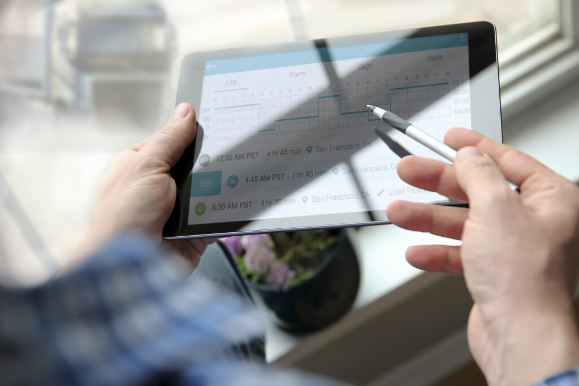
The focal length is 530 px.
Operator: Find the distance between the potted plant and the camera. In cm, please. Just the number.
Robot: 53.5
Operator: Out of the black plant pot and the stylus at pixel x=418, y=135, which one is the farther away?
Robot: black plant pot
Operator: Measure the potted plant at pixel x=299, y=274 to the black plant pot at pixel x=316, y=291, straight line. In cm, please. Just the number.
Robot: 2.9
